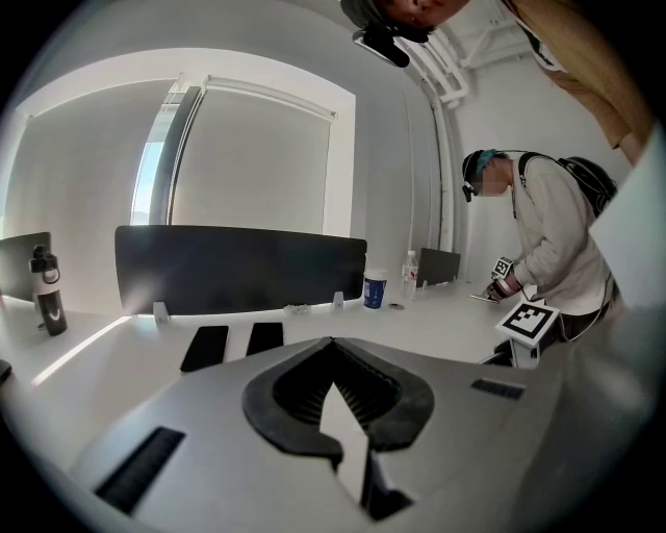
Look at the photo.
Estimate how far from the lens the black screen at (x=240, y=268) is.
Roughly 15.2 inches.

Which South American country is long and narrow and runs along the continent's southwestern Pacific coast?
Chile is the long, narrow country along South America's southwestern Pacific coast.

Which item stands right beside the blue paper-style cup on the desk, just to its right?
A clear plastic bottle

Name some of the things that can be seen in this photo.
Desk, divider panels, window blinds, bottles, cup, people, square black-and-white markers, gripper

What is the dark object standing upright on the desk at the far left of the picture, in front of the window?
A dark drink bottle

